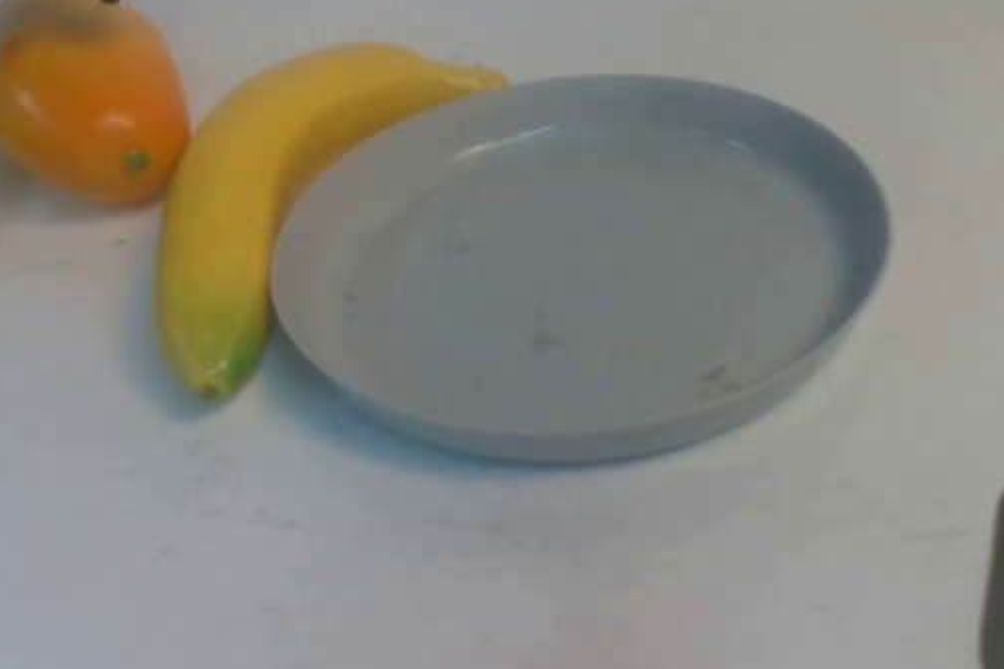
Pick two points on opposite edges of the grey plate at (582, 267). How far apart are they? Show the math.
Real size ≈ 17.8 cm
Opposite edges: (273, 268), (879, 268)
Apparent size = 879 - 273 = 606 px
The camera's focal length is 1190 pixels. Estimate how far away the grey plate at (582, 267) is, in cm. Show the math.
Depth = focal length * real size / apparent size = 1190 * 17.8 / 606 = 35.0 cm
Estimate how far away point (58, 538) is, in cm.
29.8
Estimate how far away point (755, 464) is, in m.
0.307
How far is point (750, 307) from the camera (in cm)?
35.0
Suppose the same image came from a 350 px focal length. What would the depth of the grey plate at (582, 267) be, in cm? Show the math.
Depth = focal length * real size / apparent size = 350 * 17.8 / 606 = 10.3 cm
